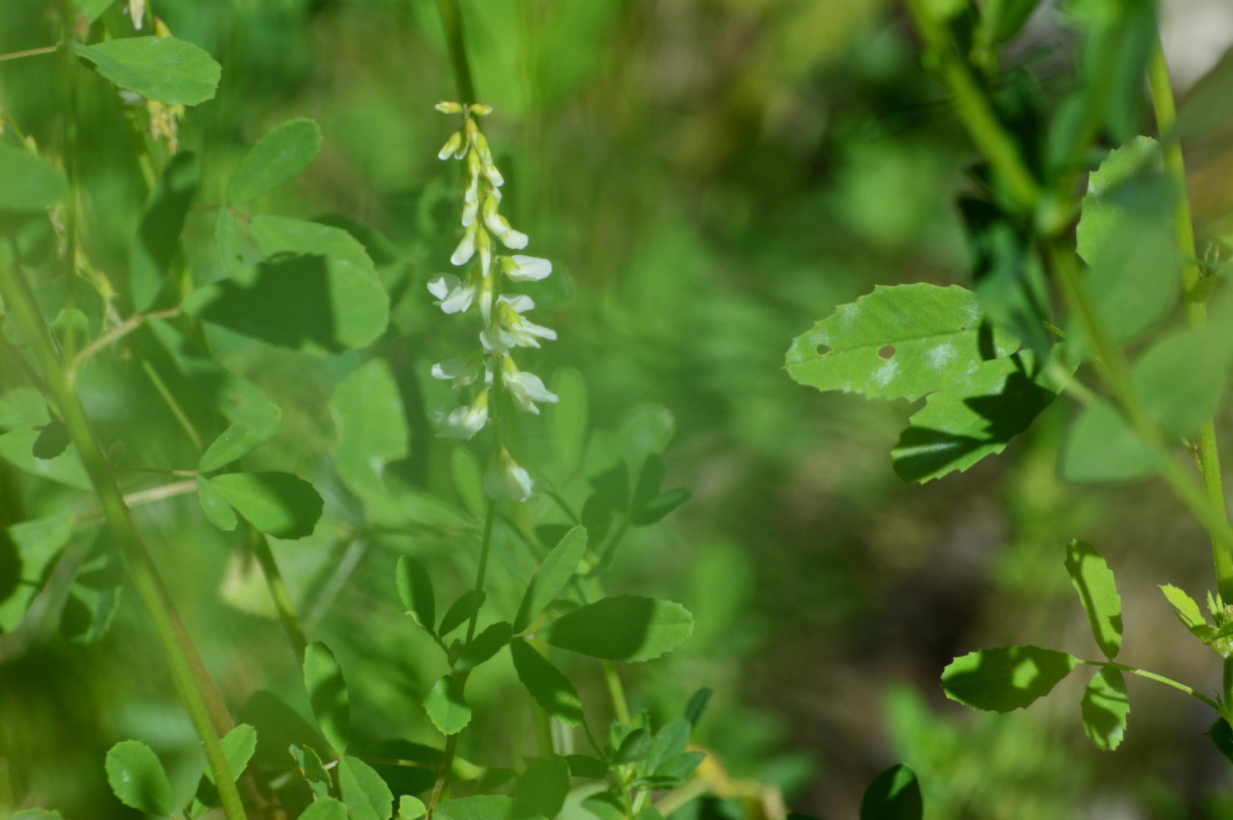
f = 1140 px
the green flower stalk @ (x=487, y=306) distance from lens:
5 inches.
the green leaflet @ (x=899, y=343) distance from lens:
5 inches.
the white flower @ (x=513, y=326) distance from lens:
5 inches.
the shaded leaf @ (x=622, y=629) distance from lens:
5 inches.
